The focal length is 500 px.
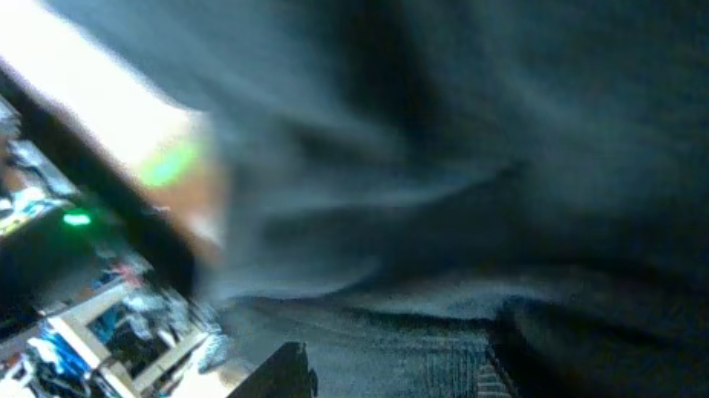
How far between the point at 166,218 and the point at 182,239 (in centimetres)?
1.9

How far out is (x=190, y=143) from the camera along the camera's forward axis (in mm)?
268

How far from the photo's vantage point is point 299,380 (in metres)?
0.096

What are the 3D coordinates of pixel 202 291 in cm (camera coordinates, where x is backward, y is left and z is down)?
(-37.2, 10.9, 6.7)

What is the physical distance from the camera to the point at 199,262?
14.72 inches

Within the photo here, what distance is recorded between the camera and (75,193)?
0.388m

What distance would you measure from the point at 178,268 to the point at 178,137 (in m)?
0.134

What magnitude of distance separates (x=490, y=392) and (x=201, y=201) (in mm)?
244

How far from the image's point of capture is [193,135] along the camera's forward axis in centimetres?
26.0

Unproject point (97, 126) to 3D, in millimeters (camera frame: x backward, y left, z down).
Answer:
(-353, 176, -50)

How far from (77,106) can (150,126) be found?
0.105 m

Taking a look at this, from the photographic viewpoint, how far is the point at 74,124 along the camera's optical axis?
387mm

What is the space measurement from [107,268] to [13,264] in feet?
0.200

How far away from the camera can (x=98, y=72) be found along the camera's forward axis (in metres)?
0.302

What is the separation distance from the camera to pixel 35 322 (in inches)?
13.92

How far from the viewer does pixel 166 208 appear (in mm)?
354

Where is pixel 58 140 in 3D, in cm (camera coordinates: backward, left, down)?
(-40.7, 23.1, -4.7)
